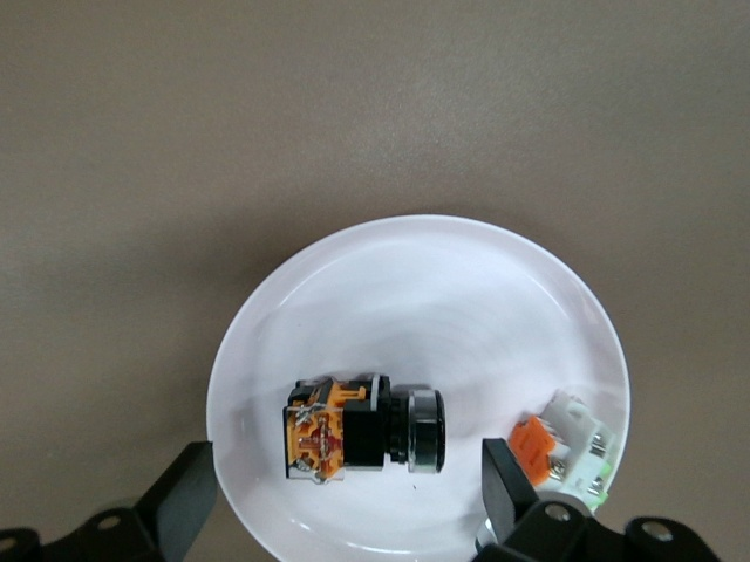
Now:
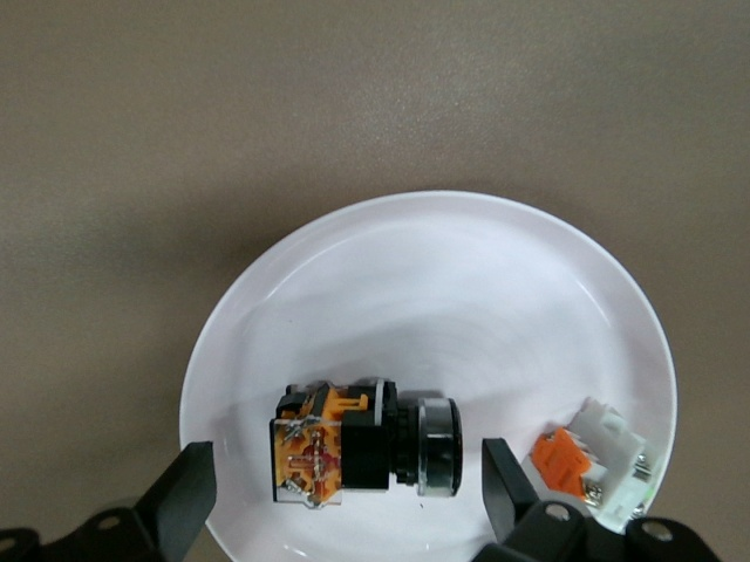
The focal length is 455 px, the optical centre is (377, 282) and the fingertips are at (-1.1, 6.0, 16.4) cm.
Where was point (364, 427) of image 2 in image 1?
[362, 412]
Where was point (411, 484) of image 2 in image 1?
[403, 462]
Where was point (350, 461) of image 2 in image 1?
[351, 443]
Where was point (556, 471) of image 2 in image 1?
[528, 452]
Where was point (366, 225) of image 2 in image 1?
[363, 243]
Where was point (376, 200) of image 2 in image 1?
[371, 223]
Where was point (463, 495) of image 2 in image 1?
[448, 474]
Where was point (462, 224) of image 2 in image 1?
[444, 242]
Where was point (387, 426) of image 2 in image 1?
[381, 412]
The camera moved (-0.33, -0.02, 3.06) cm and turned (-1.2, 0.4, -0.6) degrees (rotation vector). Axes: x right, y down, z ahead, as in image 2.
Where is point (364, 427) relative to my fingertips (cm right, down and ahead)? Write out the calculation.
Match in image 1: (362, 412)
Lens distortion: small
With the camera's turn undone = (362, 412) rotated by (1.2, -0.4, 0.6) degrees = (358, 402)
Parallax in y = 402 - 427 = -25 px
Pixels from centre = 402 - 282 = 120 px
Depth = (focal length * move down - pixels from centre * move ahead) / parallax = (455 * (-0.02) - 120 * 3.06) / (-25) = (-9.1 - 367.2) / (-25) = -376.3 / (-25) = 15.1 cm
Right of the camera = (x - centre x) * depth / focal length = (364 - 377) * 15.1 / 455 = -0.4 cm
Down from the camera = (y - centre y) * depth / focal length = (427 - 282) * 15.1 / 455 = 4.8 cm
From the fingertips = (right, down, depth) - fingertips = (-0.4, 4.8, 15.1) - (-1.1, 6.0, 16.4) = (0.7, -1.2, -1.3) cm
Would the fingertips close on that exact spot? maybe
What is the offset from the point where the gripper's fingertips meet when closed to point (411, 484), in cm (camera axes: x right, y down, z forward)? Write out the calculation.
Match in image 1: (403, 462)
Lens distortion: small
With the camera's turn undone = (403, 462) rotated by (1.2, -0.4, 0.6) degrees = (398, 451)
Parallax in y = 451 - 484 = -33 px
Pixels from centre = 451 - 282 = 169 px
Depth = (focal length * move down - pixels from centre * move ahead) / parallax = (455 * (-0.02) - 169 * 3.06) / (-33) = (-9.1 - 517.14) / (-33) = -526.24 / (-33) = 15.9 cm
Right of the camera = (x - centre x) * depth / focal length = (411 - 377) * 15.9 / 455 = 1.2 cm
Down from the camera = (y - centre y) * depth / focal length = (484 - 282) * 15.9 / 455 = 7.1 cm
From the fingertips = (right, down, depth) - fingertips = (1.2, 7.1, 15.9) - (-1.1, 6.0, 16.4) = (2.3, 1.1, -0.5) cm
Would the fingertips close on that exact spot? maybe
